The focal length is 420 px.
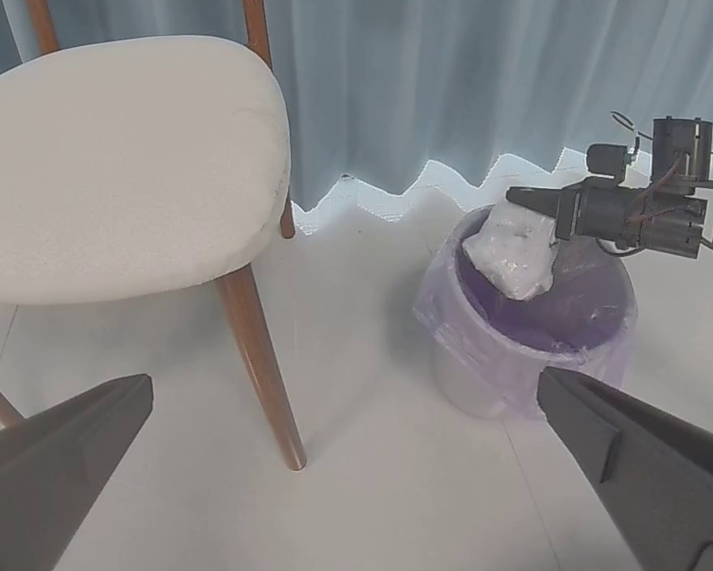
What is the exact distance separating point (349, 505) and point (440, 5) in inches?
30.77

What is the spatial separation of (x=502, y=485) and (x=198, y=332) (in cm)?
51.7

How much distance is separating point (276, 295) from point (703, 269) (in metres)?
0.902

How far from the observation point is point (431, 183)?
0.934 metres

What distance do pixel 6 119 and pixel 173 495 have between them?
1.650ft

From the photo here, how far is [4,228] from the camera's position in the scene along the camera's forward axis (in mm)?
212

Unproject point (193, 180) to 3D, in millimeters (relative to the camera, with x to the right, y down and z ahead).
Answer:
(-101, -62, 242)

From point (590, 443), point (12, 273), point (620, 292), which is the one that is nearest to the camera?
point (590, 443)

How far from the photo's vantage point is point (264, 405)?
0.409 metres

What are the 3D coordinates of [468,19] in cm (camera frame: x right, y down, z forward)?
(21.3, -47.2, 64.7)

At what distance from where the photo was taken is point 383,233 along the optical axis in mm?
837

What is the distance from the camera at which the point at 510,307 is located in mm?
539

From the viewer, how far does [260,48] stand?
1.622 feet

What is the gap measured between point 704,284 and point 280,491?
890 millimetres

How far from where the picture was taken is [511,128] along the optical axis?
907mm

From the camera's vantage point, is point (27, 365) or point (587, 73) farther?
point (587, 73)

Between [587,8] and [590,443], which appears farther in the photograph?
[587,8]

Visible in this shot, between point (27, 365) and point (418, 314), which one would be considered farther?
point (27, 365)

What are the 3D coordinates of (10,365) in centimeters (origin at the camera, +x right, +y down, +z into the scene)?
(-60.8, 17.9, 62.5)

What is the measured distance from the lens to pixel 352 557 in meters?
0.504

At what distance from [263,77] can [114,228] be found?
20.8 centimetres

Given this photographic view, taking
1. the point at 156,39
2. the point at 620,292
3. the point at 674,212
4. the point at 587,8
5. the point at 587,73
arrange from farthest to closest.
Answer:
the point at 587,73, the point at 587,8, the point at 620,292, the point at 156,39, the point at 674,212

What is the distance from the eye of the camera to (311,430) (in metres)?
0.603
